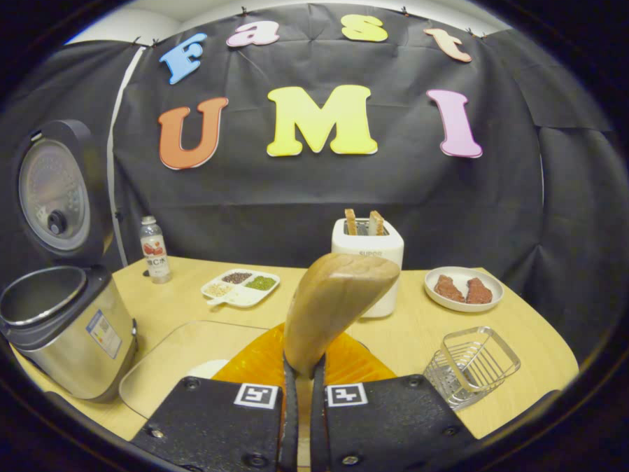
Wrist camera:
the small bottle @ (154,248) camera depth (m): 0.468
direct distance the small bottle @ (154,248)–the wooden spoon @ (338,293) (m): 0.573
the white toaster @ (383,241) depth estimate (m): 0.373
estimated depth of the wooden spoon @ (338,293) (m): 0.074
